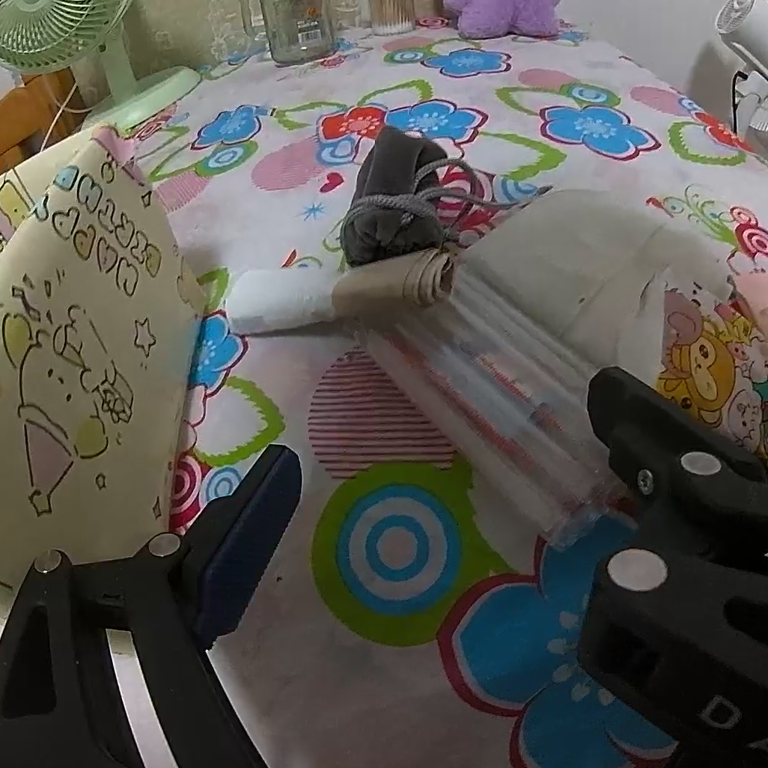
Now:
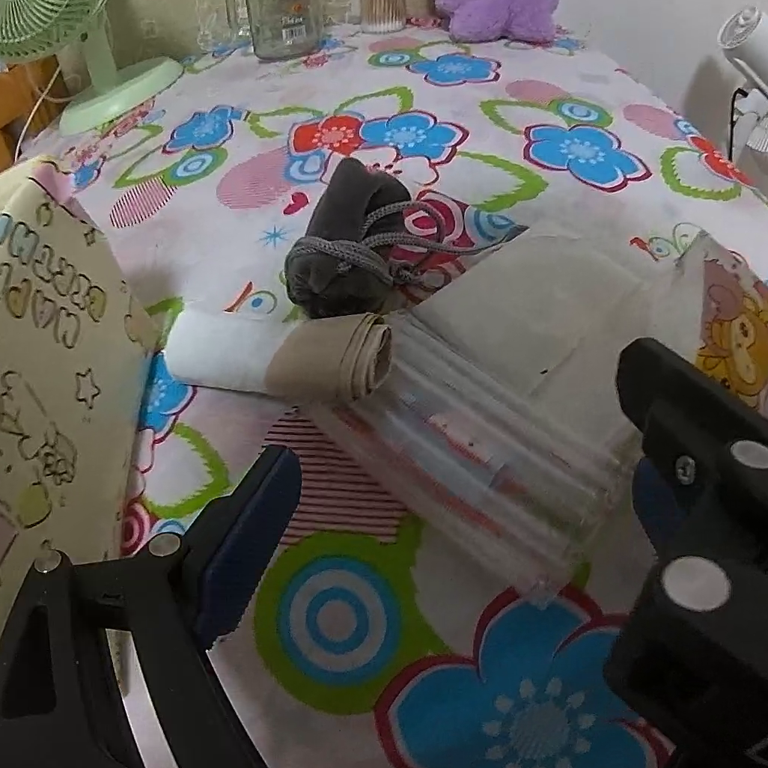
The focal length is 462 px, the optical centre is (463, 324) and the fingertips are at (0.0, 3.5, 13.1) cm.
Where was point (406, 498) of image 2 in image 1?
[453, 436]
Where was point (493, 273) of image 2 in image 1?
[525, 225]
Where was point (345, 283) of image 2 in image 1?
[409, 232]
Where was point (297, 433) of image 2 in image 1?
[352, 375]
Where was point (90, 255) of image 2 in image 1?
[147, 216]
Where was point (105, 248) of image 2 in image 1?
[160, 212]
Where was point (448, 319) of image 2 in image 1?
[487, 264]
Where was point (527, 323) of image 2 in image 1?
[558, 266]
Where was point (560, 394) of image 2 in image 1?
[590, 331]
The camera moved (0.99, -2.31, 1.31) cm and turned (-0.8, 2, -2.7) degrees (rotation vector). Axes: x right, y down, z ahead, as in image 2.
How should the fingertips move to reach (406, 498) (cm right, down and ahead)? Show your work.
Match in image 1: (453, 436)
Lens distortion: too large to triangulate
Estimated depth: about 12.9 cm
Right of the camera: about -1.7 cm
Down from the camera: about 5.1 cm
Offset = (right, down, depth) - fingertips = (-1.7, 5.1, 12.9) - (0.0, 3.5, 13.1) = (-1.7, 1.6, -0.2) cm
If I closed now, would that point be between the fingertips? maybe
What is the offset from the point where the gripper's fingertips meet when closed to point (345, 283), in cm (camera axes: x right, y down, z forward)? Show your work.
Match in image 1: (409, 232)
Lens distortion: small
Corrected for the turn = (409, 232) rotated by (0.8, -2, 2.7) degrees = (397, 222)
Shift in y = 222 - 283 = -61 px
Pixels from centre = 222 - 324 = -102 px
Depth = (focal length * move down - pixels from centre * move ahead) / shift = (462 * (-2.31) - (-102) * 1.31) / (-61) = (-1067.22 - (-133.62)) / (-61) = -933.6 / (-61) = 15.3 cm
Right of the camera = (x - centre x) * depth / focal length = (345 - 463) * 15.3 / 462 = -3.9 cm
Down from the camera = (y - centre y) * depth / focal length = (283 - 324) * 15.3 / 462 = -1.4 cm
Offset = (right, down, depth) - fingertips = (-3.9, -1.4, 15.3) - (0.0, 3.5, 13.1) = (-3.9, -4.9, 2.2) cm
If I closed now, would that point be between the fingertips? no
